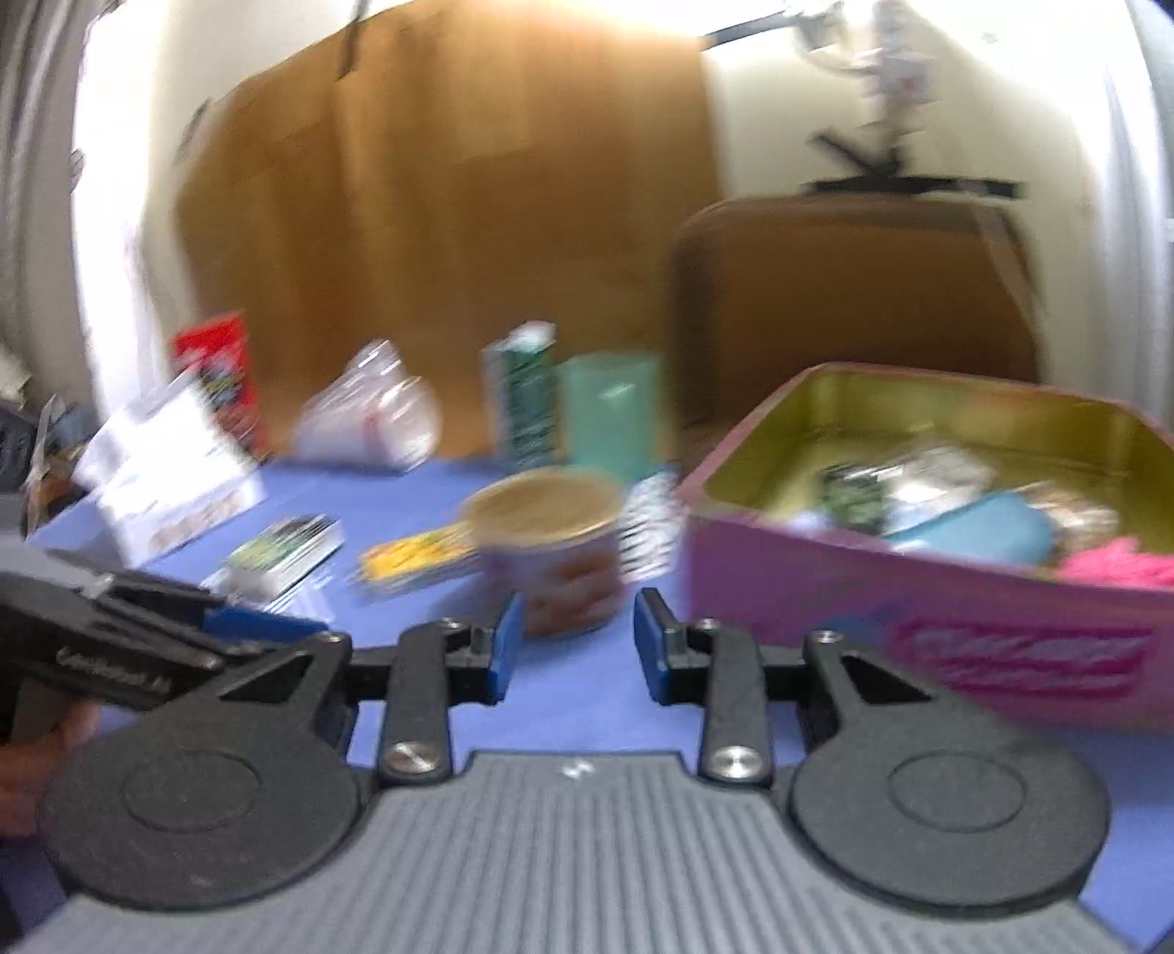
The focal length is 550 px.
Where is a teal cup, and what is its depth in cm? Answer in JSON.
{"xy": [609, 392], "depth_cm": 41.1}
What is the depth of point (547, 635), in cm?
24.3
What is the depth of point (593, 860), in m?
0.042
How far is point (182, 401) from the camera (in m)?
0.406
